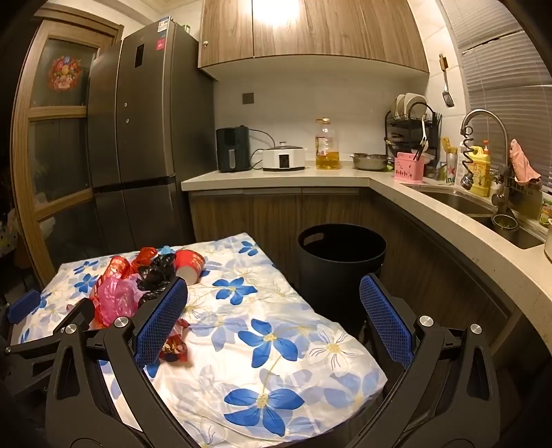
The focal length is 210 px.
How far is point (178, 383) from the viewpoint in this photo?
0.692 ft

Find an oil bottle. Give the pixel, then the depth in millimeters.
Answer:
[326, 145], 1225 millimeters

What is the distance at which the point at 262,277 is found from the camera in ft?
1.606

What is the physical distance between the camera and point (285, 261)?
3.751 ft

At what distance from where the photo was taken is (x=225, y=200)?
106.6 centimetres

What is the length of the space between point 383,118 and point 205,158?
1.345 meters

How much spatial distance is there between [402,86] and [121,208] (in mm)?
2163

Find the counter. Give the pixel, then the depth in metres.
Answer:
(276,177), 0.988 metres

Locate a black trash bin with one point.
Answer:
[339, 262]

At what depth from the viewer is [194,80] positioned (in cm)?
103.4

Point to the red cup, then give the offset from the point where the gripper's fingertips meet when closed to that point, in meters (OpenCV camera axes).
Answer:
[188, 265], offset (-0.185, 0.064, 0.293)

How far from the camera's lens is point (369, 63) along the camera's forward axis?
37.68 inches

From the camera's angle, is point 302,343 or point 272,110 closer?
point 302,343

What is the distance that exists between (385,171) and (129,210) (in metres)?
1.633

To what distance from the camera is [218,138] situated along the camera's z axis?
1.266 meters

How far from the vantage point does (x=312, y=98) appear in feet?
4.366

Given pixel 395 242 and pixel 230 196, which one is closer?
pixel 395 242

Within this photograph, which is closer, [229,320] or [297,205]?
[229,320]

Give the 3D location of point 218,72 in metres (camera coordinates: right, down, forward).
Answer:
(-0.376, -1.012, 1.150)

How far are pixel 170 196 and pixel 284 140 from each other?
889 mm

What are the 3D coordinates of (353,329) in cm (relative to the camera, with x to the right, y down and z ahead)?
(20.8, 28.7, 46.6)

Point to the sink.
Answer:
(483,206)
